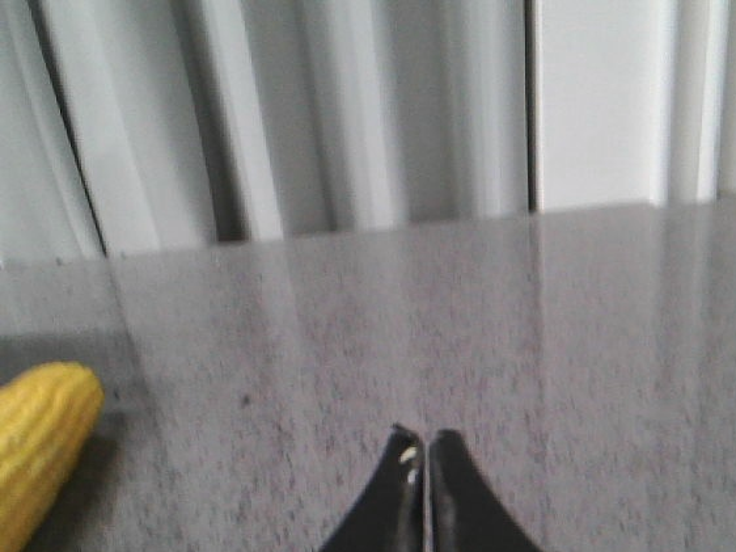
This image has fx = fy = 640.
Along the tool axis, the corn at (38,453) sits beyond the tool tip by 0.125 m.
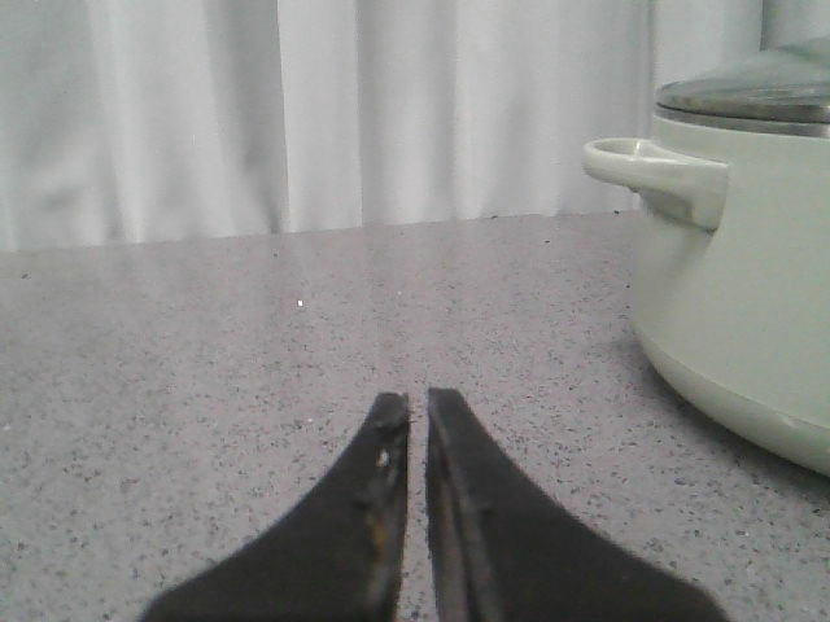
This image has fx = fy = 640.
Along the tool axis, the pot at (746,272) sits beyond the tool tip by 0.123 m.
